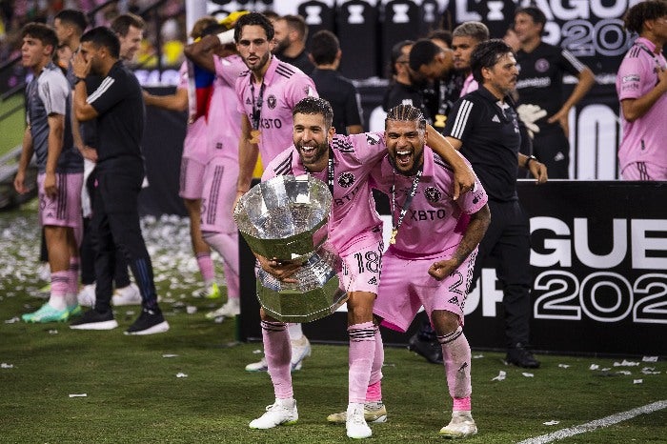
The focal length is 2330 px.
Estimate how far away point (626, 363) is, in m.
14.808
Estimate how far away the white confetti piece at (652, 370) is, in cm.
1437.7
